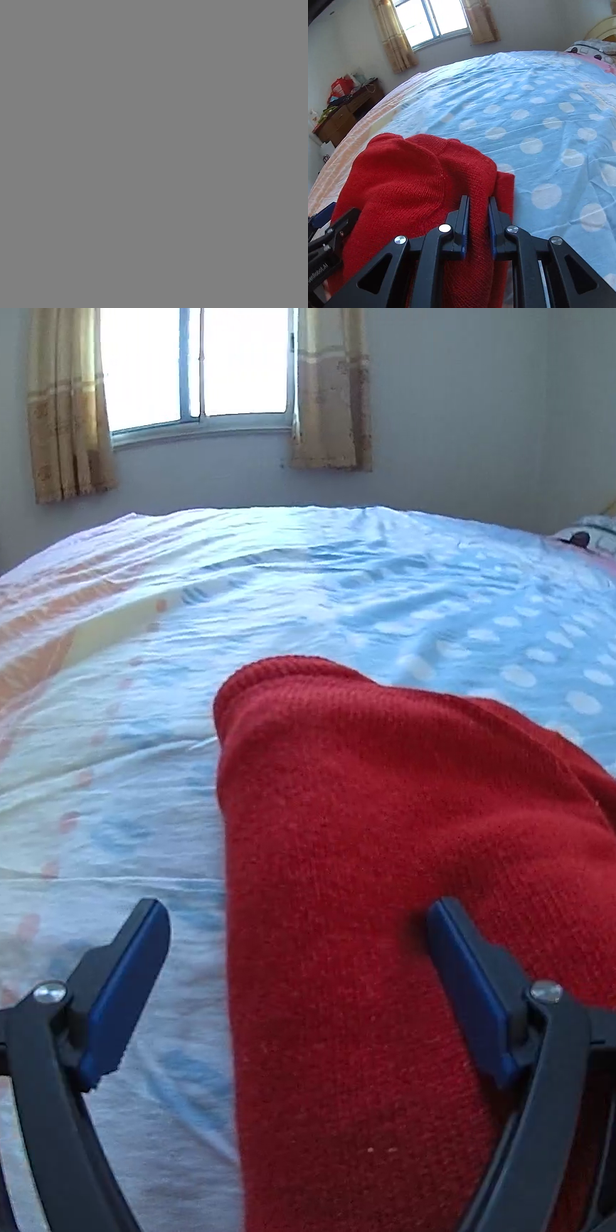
[request] Measure how much further back the spot at (519, 198) is relative to the spot at (448, 253). In cm, please.
[reply] 6.5cm
[request] Give me the depth of the red knit at pixel (409, 179). In cm, please.
[reply] 13.4cm
[request] Which is the far one, the bed at pixel (558, 123) or the spot at (564, 201)?
[reply] the bed at pixel (558, 123)
[request] Tell me the distance from the viewpoint to the spot at (405, 133). In cm, please.
[reply] 29.2cm
[request] From the camera, how far is the spot at (504, 209) (cm)?
[reply] 11.4cm
[request] Can you tell if the spot at (402, 51) is closer to the camera than the spot at (510, 116)? Write 1 for yes and 0 for no.
[reply] 0
